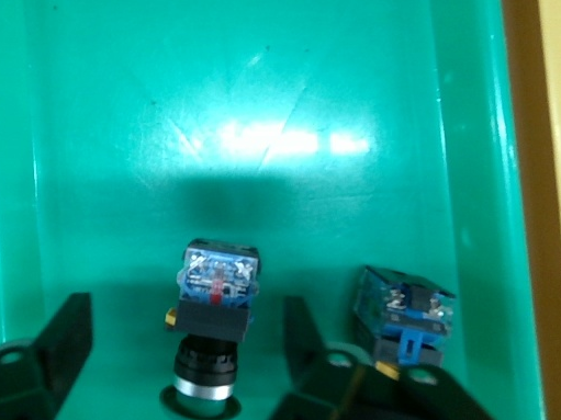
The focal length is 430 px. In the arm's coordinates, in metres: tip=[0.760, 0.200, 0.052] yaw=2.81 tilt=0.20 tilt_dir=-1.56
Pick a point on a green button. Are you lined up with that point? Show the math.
Green button: pixel (214, 335)
Where the gripper would land: (198, 297)
Error right in the picture ≈ 0.007 m
Error up in the picture ≈ -0.017 m
Picture right, in the arm's axes = (cos(yaw), sin(yaw)) = (cos(2.81), sin(2.81)) = (-0.946, 0.326)
Picture up, in the arm's axes = (-sin(yaw), cos(yaw)) = (-0.326, -0.946)
Move = error right · picture right + error up · picture up = 0.007 · (-0.946, 0.326) + (-0.017) · (-0.326, -0.946) = (-0.001, 0.018) m
Target = tip + move = (0.760, 0.200) + (-0.001, 0.018) = (0.759, 0.218) m
Length of the move = √((-0.001)² + 0.018²) = 0.018 m
Lined up (within 0.02 m)? 0.018 < 0.02, so yes
